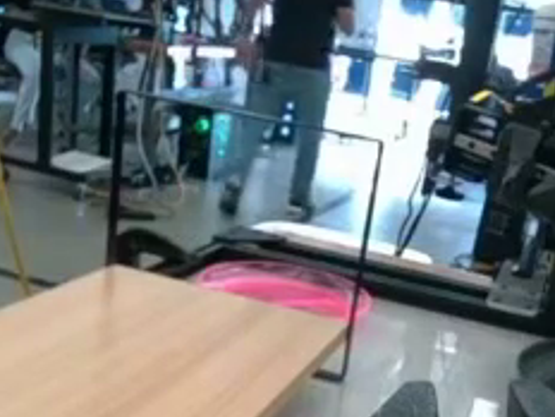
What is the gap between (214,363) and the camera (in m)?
0.481

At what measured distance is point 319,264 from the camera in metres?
0.813

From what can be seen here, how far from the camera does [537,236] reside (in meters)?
0.775

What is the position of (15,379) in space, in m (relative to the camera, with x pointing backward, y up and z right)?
(-0.435, -0.093, -0.138)

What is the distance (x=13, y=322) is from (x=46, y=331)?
0.97 inches

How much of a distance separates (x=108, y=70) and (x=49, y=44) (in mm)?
478

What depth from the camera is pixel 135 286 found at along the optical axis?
60.2 centimetres

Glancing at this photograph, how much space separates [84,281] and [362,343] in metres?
0.227

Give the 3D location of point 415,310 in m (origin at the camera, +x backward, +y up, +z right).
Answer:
(-0.751, -0.100, 0.136)

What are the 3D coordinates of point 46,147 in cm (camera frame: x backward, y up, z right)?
(-460.2, 32.2, -125.0)

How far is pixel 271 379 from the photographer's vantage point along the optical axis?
46.5 cm

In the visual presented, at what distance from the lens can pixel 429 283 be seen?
0.810 meters

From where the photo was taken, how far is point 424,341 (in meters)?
0.673

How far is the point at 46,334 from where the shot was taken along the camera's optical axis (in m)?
0.496

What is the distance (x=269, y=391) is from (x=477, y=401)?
0.634ft

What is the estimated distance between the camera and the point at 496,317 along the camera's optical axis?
736 millimetres
